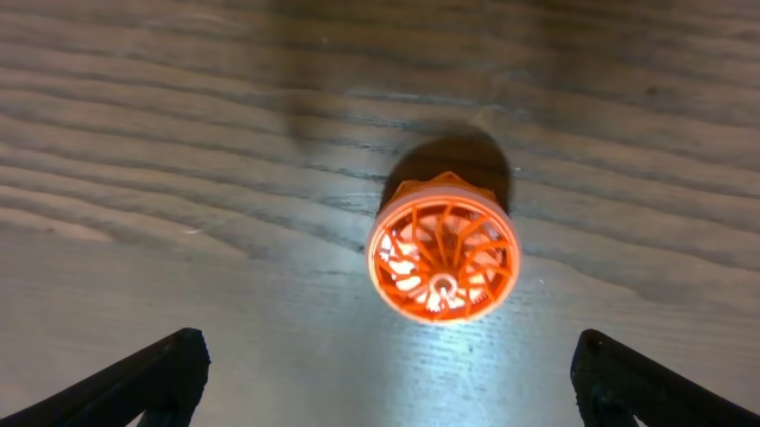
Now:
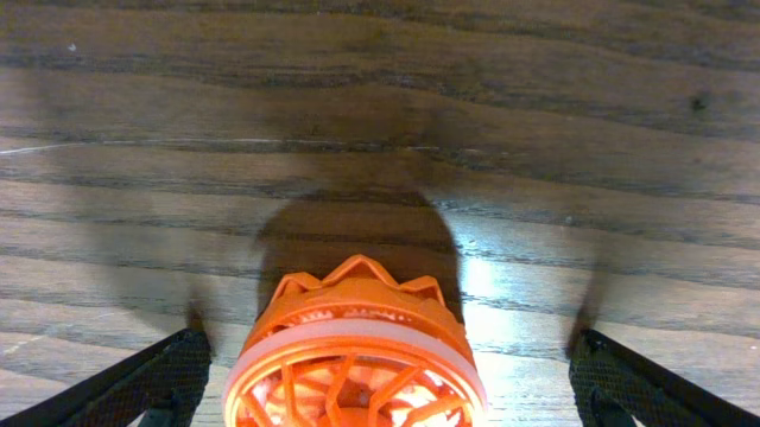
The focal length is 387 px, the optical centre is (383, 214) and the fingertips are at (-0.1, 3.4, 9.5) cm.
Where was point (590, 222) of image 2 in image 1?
[589, 161]
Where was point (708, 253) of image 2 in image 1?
[662, 189]
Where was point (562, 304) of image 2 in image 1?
[571, 219]
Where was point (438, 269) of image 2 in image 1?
[496, 185]
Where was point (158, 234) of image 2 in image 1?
[334, 148]
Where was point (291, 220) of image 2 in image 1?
[413, 145]
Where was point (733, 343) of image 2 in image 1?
[683, 260]
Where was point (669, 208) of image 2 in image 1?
[637, 155]
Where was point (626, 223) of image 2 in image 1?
[611, 163]
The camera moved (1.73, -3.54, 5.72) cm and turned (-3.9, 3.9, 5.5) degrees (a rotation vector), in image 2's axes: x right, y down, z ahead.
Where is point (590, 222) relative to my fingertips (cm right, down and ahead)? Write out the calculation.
Match in image 1: (589, 161)
Lens distortion: small
Without the rotation = (589, 161) rotated by (3.9, -3.9, -5.5) degrees = (552, 118)
Shift in y = 118 − 222 = -104 px
Pixels from centre = 118 − 214 = -96 px
Depth = (focal length × move down − pixels from centre × move ahead) / shift = (387 × (-3.54) − (-96) × 5.72) / (-104) = (-1369.98 − (-549.12)) / (-104) = -820.86 / (-104) = 7.9 cm
Right of the camera = (x − centre x) × depth / focal length = (590 − 383) × 7.9 / 387 = 4.2 cm
Down from the camera = (y − centre y) × depth / focal length = (222 − 214) × 7.9 / 387 = 0.2 cm
Offset = (right, down, depth) − fingertips = (4.2, 0.2, 7.9) − (-0.1, 3.4, 9.5) = (4.3, -3.2, -1.6) cm
If I closed now, would that point be between the fingertips? no
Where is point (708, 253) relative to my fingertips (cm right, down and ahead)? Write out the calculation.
Match in image 1: (662, 189)
Lens distortion: small
Without the rotation = (662, 189) rotated by (3.9, -3.9, -5.5) degrees = (621, 140)
Shift in y = 140 − 253 = -113 px
Pixels from centre = 140 − 214 = -74 px
Depth = (focal length × move down − pixels from centre × move ahead) / shift = (387 × (-3.54) − (-74) × 5.72) / (-113) = (-1369.98 − (-423.28)) / (-113) = -946.7 / (-113) = 8.4 cm
Right of the camera = (x − centre x) × depth / focal length = (708 − 383) × 8.4 / 387 = 7.1 cm
Down from the camera = (y − centre y) × depth / focal length = (253 − 214) × 8.4 / 387 = 0.8 cm
Offset = (right, down, depth) − fingertips = (7.1, 0.8, 8.4) − (-0.1, 3.4, 9.5) = (7.2, -2.6, -1.1) cm
If I closed now, would that point be between the fingertips? no
